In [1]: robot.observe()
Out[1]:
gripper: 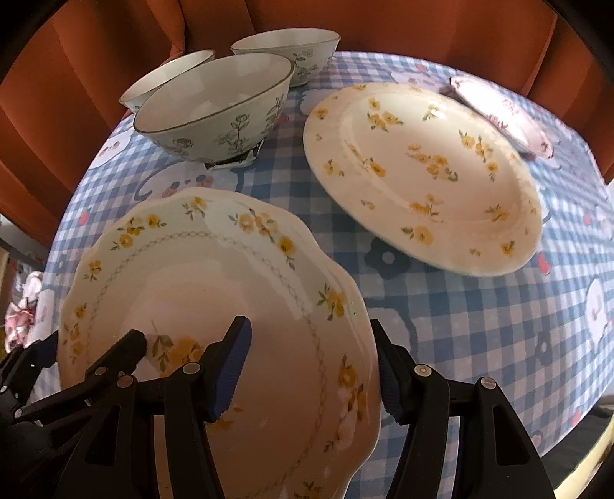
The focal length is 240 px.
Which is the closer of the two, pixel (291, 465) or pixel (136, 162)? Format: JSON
{"answer": "pixel (291, 465)"}
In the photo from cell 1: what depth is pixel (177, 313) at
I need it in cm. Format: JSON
{"answer_cm": 12.9}
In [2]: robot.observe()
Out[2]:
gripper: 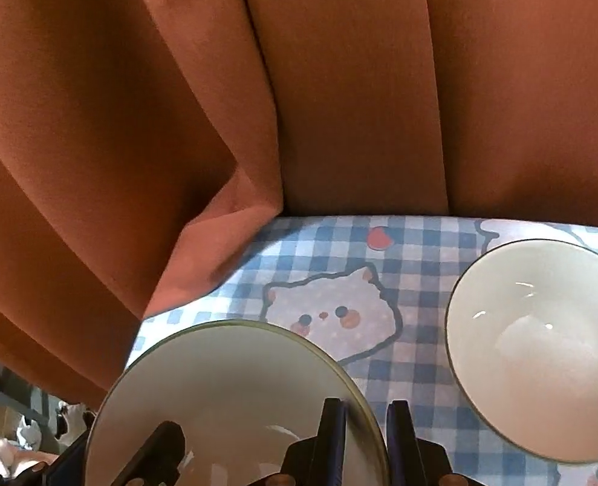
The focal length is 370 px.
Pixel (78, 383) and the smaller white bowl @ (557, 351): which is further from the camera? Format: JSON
{"answer": "pixel (78, 383)"}
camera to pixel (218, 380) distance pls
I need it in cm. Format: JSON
{"answer_cm": 14.1}
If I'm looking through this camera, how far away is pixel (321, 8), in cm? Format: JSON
{"answer_cm": 17.2}
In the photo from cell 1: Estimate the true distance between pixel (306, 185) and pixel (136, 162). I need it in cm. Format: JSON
{"answer_cm": 20.7}
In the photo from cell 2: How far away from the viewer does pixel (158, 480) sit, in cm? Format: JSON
{"answer_cm": 10.4}
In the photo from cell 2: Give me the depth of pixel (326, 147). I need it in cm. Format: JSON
{"answer_cm": 25.6}
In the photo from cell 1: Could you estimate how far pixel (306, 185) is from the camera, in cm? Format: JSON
{"answer_cm": 16.8}
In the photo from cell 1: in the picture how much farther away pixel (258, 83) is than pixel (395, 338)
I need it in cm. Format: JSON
{"answer_cm": 2.8}
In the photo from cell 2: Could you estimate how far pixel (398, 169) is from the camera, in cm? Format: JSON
{"answer_cm": 26.8}
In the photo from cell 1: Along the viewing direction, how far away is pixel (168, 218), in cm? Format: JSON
{"answer_cm": 13.2}
